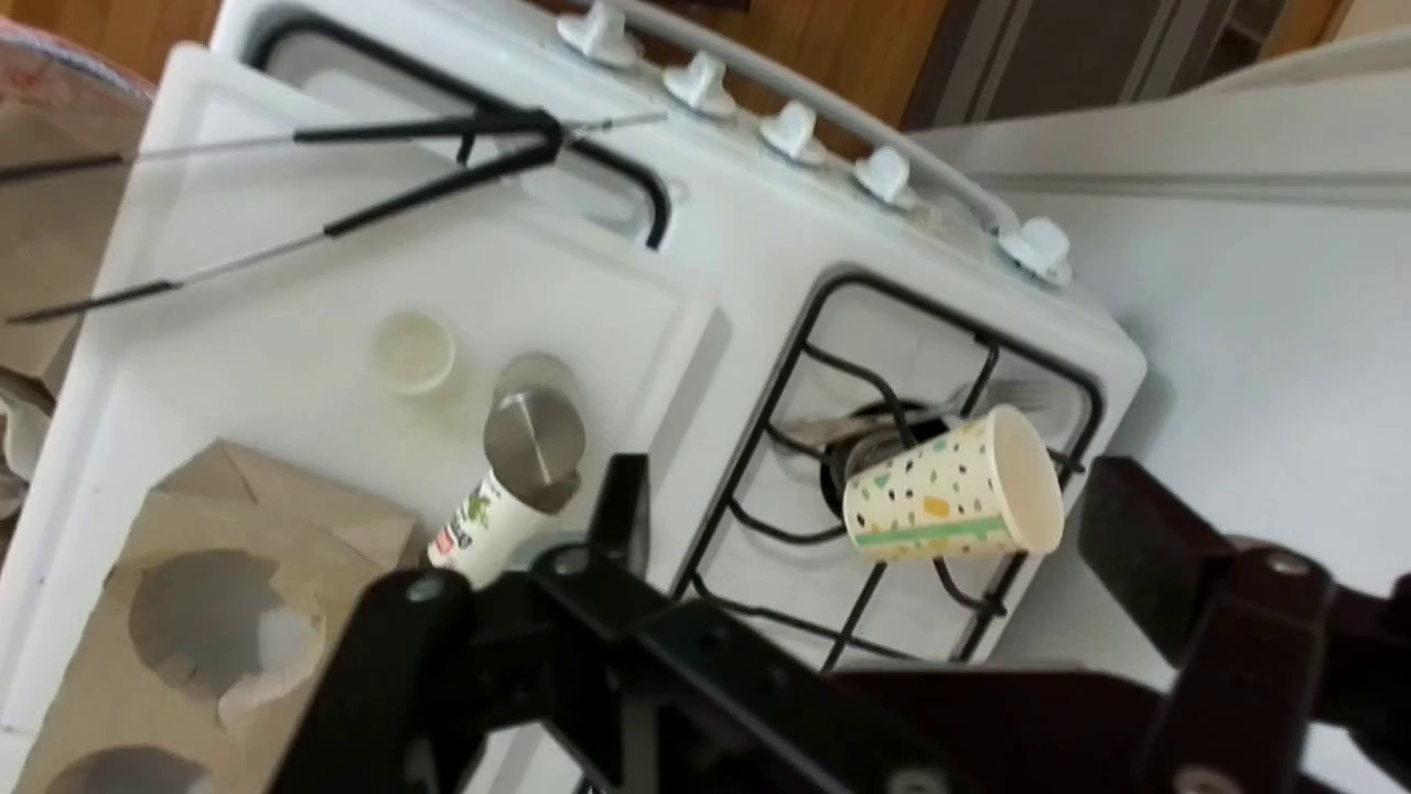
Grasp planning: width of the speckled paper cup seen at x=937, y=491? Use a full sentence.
For the speckled paper cup seen at x=937, y=491, the width is 7.4cm.

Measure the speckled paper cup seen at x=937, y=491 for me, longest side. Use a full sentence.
Judging from the image, the speckled paper cup seen at x=937, y=491 is about 12.8cm long.

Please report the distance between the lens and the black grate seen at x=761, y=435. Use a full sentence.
The estimated depth of the black grate seen at x=761, y=435 from the camera is 52.6cm.

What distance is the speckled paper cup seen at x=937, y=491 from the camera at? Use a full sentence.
The estimated depth of the speckled paper cup seen at x=937, y=491 from the camera is 46.1cm.

